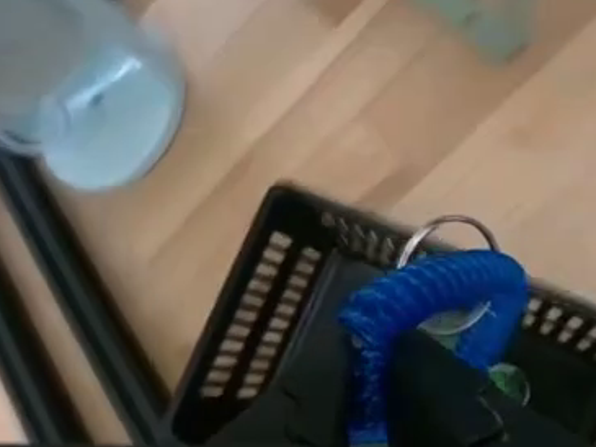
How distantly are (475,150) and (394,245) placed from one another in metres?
0.072

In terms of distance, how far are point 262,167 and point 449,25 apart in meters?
0.115

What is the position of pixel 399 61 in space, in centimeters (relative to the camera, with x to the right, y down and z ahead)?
(5.0, -7.9, 26.1)

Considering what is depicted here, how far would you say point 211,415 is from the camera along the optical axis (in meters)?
0.219

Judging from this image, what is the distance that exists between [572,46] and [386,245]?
0.125 metres

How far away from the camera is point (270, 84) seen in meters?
0.288

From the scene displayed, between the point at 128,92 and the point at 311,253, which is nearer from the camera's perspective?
the point at 311,253

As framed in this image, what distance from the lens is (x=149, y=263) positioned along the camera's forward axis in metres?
0.295

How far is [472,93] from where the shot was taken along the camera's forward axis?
0.796 feet

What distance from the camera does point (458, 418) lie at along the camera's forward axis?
0.063 metres

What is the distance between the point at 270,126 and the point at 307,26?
0.057m

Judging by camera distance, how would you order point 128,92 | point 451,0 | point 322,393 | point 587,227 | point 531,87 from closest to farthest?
point 322,393
point 587,227
point 531,87
point 451,0
point 128,92

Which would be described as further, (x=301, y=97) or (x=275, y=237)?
(x=301, y=97)

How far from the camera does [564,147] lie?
0.726 feet

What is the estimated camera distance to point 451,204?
235 millimetres

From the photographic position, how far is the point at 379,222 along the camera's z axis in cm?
18.8

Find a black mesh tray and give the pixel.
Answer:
(260, 304)

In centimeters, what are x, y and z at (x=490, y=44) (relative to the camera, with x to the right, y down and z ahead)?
(8.8, -8.2, 24.3)
